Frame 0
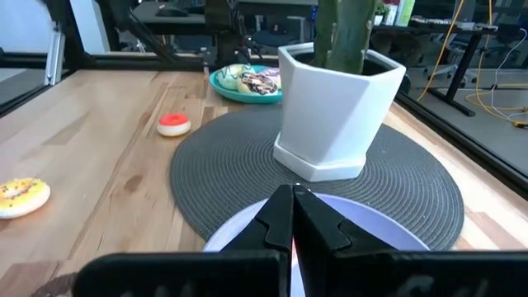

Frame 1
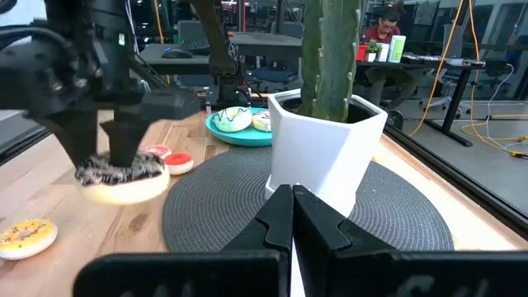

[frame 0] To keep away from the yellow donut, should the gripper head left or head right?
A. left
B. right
B.
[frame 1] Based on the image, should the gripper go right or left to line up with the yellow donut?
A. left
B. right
A.
